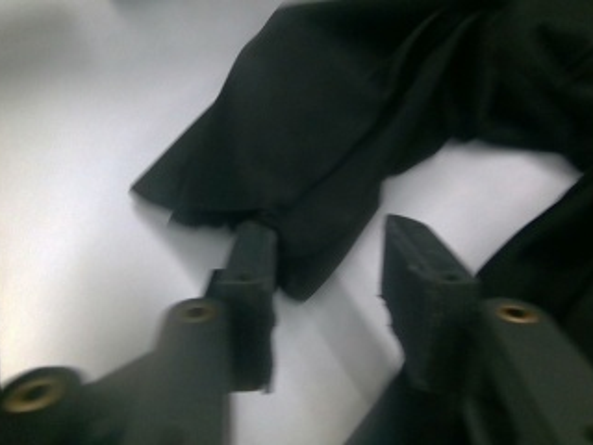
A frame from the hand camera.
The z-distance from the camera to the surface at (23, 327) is 139 millimeters.
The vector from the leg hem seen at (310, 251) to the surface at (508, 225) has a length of 77 millimeters.
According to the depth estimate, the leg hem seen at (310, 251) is 128 millimeters from the camera.
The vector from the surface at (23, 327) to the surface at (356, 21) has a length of 171 millimeters.
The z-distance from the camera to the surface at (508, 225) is 148 millimeters.
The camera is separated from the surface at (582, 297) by 130 millimeters.
